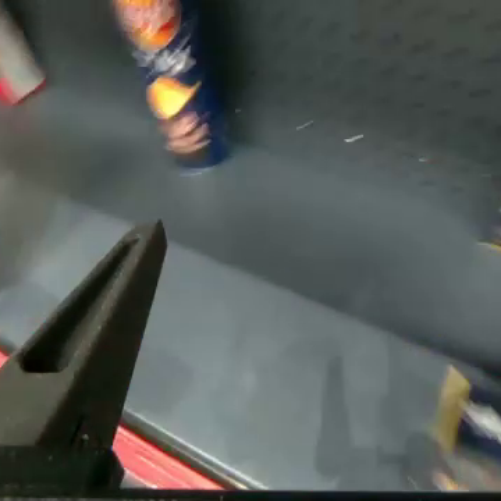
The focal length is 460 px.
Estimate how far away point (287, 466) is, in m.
0.298
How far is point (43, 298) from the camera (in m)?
0.381
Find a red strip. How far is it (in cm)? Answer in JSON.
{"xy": [156, 468], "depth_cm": 31.1}
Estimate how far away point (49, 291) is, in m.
0.385
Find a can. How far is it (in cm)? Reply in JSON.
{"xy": [160, 21], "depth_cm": 39.4}
